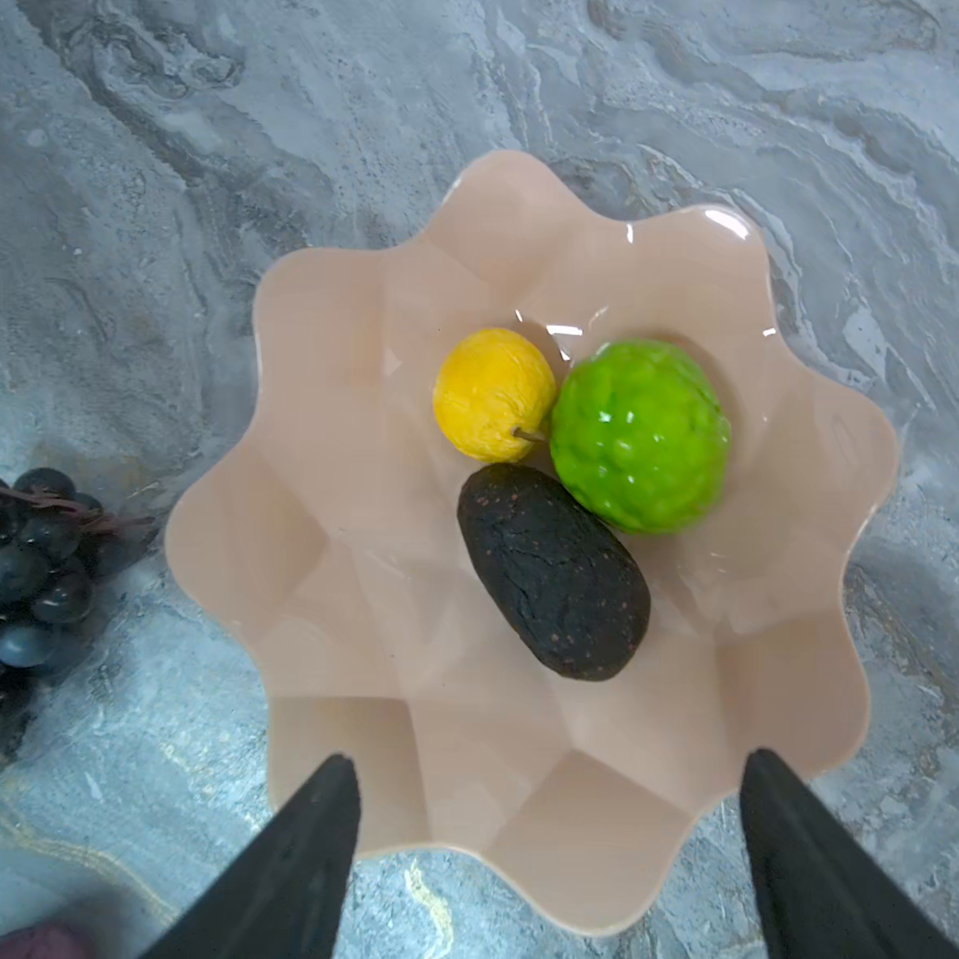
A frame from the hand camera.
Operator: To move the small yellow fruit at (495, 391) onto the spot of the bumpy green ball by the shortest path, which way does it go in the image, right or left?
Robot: Right.
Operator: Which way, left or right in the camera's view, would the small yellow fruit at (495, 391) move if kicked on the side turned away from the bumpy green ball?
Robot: Right.
